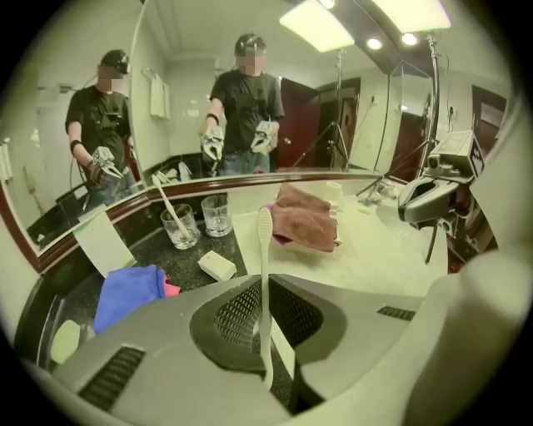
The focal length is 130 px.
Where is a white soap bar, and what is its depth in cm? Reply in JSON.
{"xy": [211, 264], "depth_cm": 23.0}
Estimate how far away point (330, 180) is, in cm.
50.8
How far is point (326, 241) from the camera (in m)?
0.255
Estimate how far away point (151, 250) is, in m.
0.269
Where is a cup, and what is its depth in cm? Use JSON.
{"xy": [217, 215], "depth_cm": 31.1}
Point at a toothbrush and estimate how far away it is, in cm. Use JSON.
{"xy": [156, 180], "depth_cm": 25.6}
